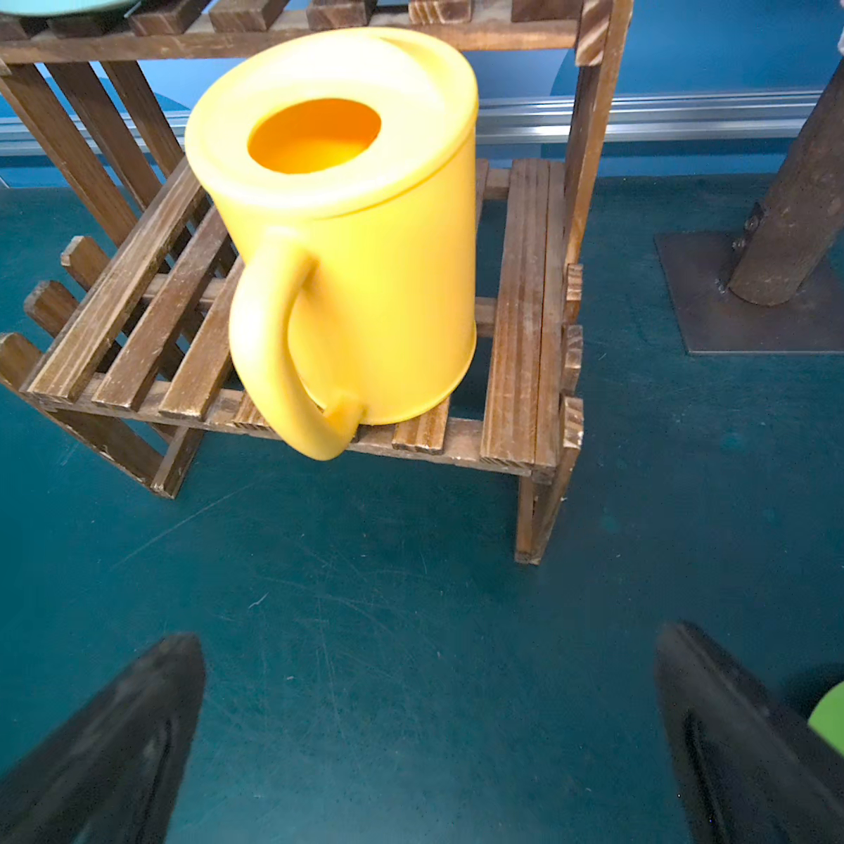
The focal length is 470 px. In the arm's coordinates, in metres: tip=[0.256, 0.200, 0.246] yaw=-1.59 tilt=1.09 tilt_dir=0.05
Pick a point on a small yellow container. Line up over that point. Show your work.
Small yellow container: pixel (332, 133)
Where the gripper would land: (461, 735)
Gap right in the image ~ -0.029 m
Gap up in the image ~ 0.149 m
Image right, in the arm's axes = (cos(yaw), sin(yaw)) = (cos(-1.59), sin(-1.59)) = (-0.019, -1.000)
Image up, in the arm's axes = (-sin(yaw), cos(yaw)) = (1.000, -0.019)
Move = gap right * image right + gap up * image up = -0.029 * (-0.019, -1.000) + 0.149 * (1.000, -0.019) = (0.150, 0.026) m
Goal = tip + move = (0.256, 0.200) + (0.150, 0.026) = (0.406, 0.226) m
Distance to move = sqrt(0.150**2 + 0.026**2) = 0.152 m
Already lined up (within 0.02 m)? 0.152 >= 0.02, so no
